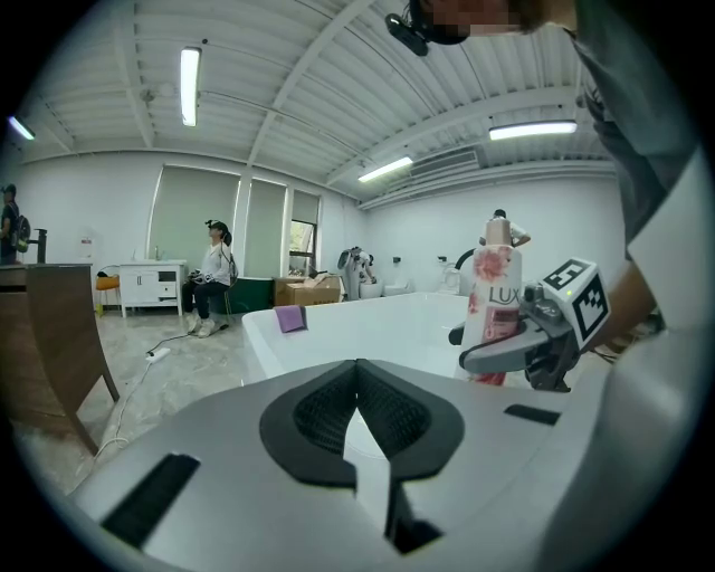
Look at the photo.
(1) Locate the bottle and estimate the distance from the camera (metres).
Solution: column 492, row 296, 0.15 metres
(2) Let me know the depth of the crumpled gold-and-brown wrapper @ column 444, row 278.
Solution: I'd need a view that shows the crumpled gold-and-brown wrapper, and this one doesn't.
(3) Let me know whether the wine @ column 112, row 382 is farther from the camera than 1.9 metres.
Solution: The camera can't see the wine from here.
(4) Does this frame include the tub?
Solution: Yes.
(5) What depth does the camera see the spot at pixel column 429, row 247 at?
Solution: Close to 3.40 metres.
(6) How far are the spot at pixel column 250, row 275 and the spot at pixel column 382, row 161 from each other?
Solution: Close to 3.35 metres.
